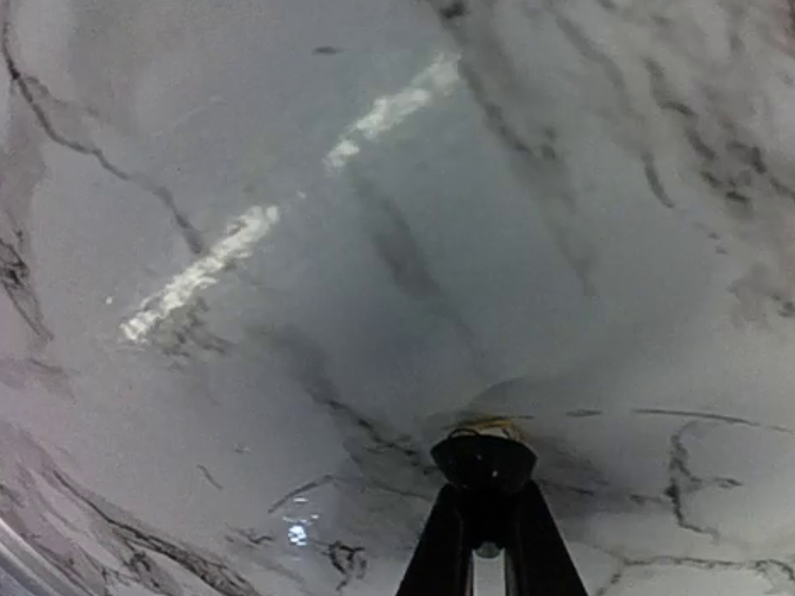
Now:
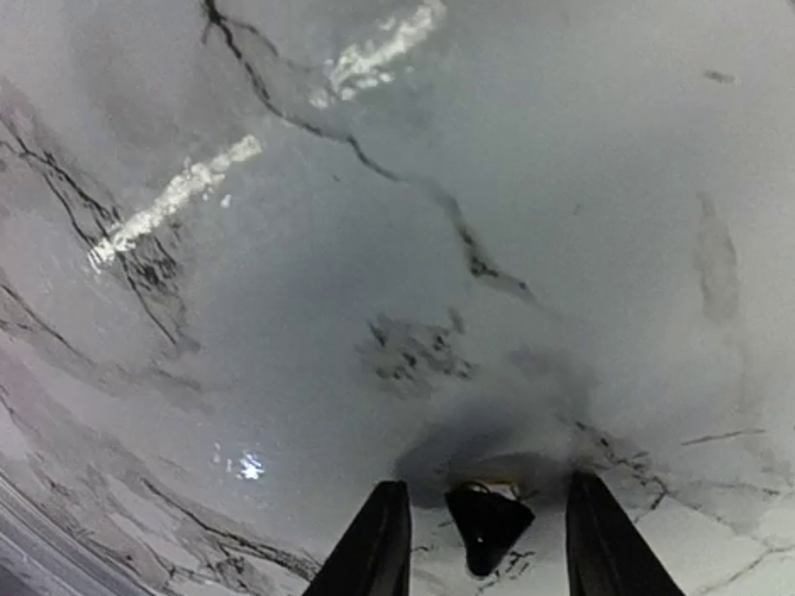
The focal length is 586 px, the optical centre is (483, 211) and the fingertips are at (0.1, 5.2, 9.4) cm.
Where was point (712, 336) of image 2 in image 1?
[416, 309]
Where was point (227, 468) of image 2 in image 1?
[102, 453]
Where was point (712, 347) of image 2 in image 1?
[421, 321]
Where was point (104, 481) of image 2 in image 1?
[31, 477]
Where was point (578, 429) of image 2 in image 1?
[332, 407]
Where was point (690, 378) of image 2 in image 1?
[414, 353]
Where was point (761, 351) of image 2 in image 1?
[480, 324]
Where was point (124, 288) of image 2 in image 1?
[1, 290]
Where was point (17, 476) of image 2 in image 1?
out of view
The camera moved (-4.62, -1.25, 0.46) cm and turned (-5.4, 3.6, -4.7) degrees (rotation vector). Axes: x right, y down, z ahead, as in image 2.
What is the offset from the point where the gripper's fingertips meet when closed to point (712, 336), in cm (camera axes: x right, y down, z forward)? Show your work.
Same point in image 1: (416, 309)
Lens distortion: large, but it has little effect on this depth
With the camera's turn undone = (416, 309) rotated by (5.4, -3.6, 4.7) degrees = (374, 246)
Shift in x = 374 - 712 = -338 px
Pixels from centre = 374 - 483 = -109 px
Depth = (focal length * move right - pixels from centre * move ahead) / shift = (586 * (-4.62) - (-109) * 0.46) / (-338) = (-2707.32 - (-50.14)) / (-338) = -2657.18 / (-338) = 7.9 cm
Right of the camera: about 3.3 cm
Down from the camera: about 1.8 cm
Offset = (right, down, depth) - fingertips = (3.3, 1.8, 7.9) - (0.1, 5.2, 9.4) = (3.2, -3.4, -1.5) cm
Would the fingertips close on that exact spot? no
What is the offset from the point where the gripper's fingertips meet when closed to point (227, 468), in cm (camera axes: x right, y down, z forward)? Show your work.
Same point in image 1: (102, 453)
Lens distortion: too large to triangulate
Estimated depth: about 9.7 cm
Right of the camera: about -4.9 cm
Down from the camera: about 4.9 cm
Offset = (right, down, depth) - fingertips = (-4.9, 4.9, 9.7) - (0.1, 5.2, 9.4) = (-5.0, -0.3, 0.3) cm
Would the fingertips close on that exact spot? maybe
